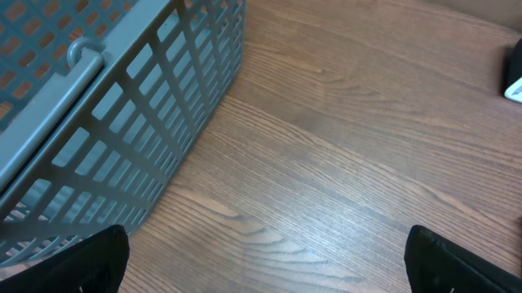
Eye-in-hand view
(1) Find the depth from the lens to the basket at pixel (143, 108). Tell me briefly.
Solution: 8.5 in.
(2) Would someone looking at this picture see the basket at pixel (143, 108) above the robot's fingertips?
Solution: Yes.
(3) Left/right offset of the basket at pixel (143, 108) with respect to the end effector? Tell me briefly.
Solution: 3.8 in to the left, approximately.
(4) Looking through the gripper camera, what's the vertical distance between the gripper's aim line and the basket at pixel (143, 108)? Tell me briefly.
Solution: Estimate: 0.2 in up.
